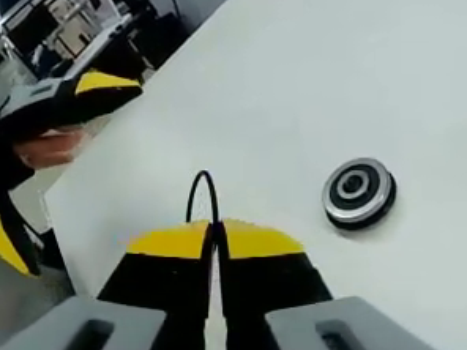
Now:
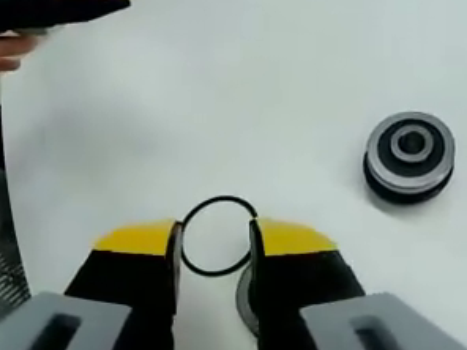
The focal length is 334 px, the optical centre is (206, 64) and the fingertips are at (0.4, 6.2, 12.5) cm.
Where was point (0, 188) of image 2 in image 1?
[66, 281]
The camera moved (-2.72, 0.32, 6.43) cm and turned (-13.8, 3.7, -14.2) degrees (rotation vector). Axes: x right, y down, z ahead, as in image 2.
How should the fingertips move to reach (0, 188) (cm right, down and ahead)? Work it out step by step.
Match in image 1: (66, 281)
Lens distortion: too large to triangulate
Depth by eye ≈ 24.9 cm
Right of the camera ≈ -18.9 cm
Down from the camera ≈ 11.4 cm
Offset = (right, down, depth) - fingertips = (-18.9, 11.4, 24.9) - (0.4, 6.2, 12.5) = (-19.3, 5.2, 12.4) cm
Between the fingers? no
